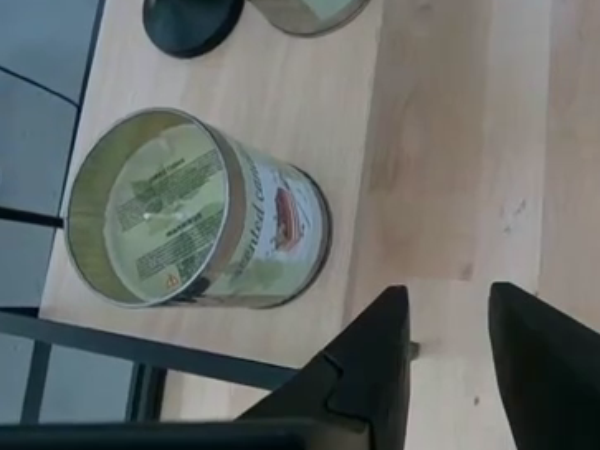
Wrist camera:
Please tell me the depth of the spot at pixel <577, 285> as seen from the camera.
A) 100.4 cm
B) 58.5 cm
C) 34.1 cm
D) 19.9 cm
C
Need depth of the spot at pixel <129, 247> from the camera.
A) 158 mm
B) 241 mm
B
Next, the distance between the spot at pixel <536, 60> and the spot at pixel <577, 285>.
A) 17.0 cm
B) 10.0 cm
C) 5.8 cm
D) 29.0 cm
A
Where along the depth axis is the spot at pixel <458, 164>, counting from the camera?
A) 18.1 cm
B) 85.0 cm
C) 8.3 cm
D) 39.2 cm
D
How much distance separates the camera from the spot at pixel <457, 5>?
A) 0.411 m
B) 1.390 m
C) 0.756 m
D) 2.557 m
A
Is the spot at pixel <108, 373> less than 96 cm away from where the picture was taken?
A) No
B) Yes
A
